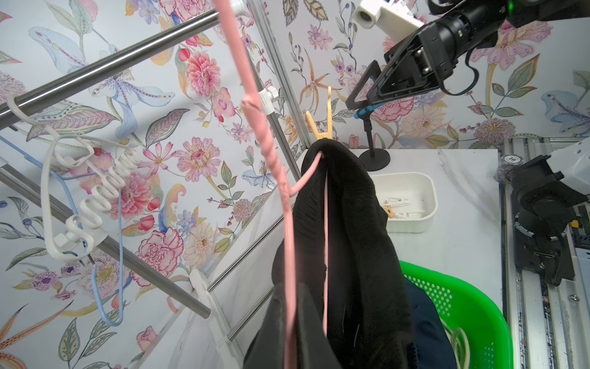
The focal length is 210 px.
Where along the depth axis is the surface at (x=158, y=126), counting from the camera? Reply in plain English.
58.8 cm.
What distance is the surface at (x=185, y=150) from the camera at? Reply in plain English.
Somewhere near 64.9 cm.
Which one is more distant from the lens: the surface at (x=113, y=191) or the surface at (x=484, y=15)? Reply in plain English.
Looks like the surface at (x=113, y=191).
Please compare the surface at (x=74, y=310) and the surface at (x=521, y=22) and say which is nearer to the camera. Reply in plain English.
The surface at (x=521, y=22).
Estimate the camera's range to the surface at (x=407, y=66). Reply in plain English.
The depth is 24.5 cm.
